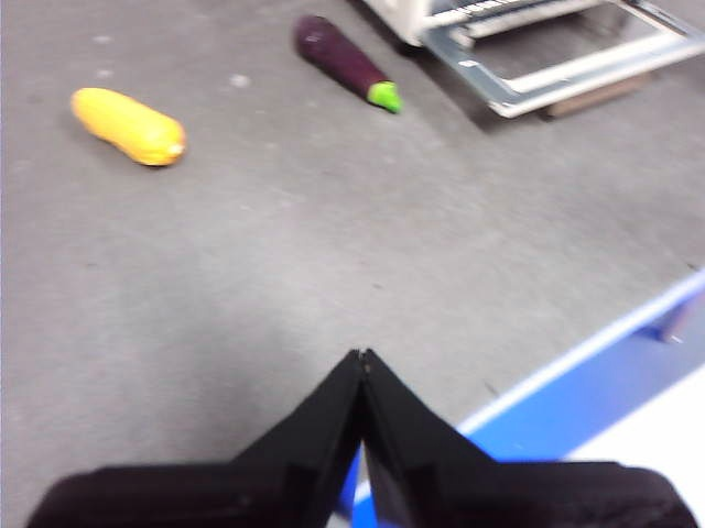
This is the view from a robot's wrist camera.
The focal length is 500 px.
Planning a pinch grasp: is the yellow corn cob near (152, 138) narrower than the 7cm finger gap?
Yep.
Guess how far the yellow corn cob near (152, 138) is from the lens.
Around 45.0cm.
